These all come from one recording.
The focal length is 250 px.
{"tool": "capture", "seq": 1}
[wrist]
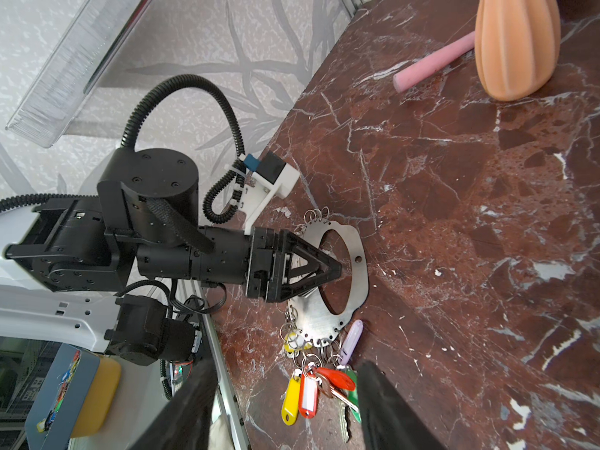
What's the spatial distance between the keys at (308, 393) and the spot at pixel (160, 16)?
Approx. 67.9 centimetres
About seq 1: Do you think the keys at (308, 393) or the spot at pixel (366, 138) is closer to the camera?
The keys at (308, 393)
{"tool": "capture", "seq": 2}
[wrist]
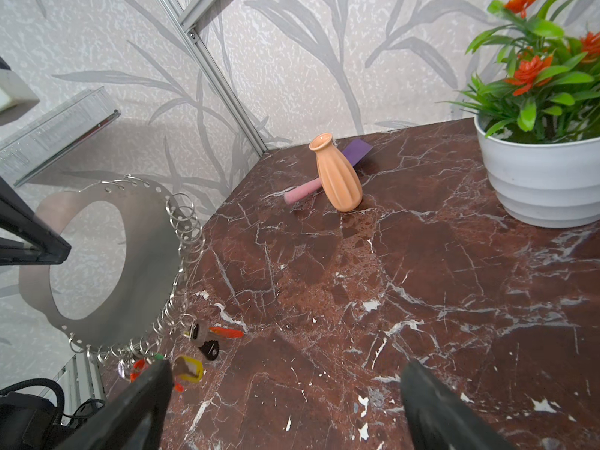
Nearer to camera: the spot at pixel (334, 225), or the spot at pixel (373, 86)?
The spot at pixel (334, 225)
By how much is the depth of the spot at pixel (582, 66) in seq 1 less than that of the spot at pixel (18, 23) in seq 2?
21.6 centimetres
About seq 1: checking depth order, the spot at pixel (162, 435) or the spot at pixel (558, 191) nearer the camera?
The spot at pixel (162, 435)
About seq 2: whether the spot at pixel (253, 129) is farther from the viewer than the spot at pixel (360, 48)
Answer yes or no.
Yes
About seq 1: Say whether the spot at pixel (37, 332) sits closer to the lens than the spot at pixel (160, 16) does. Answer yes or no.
Yes
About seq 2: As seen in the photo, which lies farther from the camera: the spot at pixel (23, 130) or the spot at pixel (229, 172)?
The spot at pixel (229, 172)
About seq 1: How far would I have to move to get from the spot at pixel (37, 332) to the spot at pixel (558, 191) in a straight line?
Approx. 57.6 centimetres
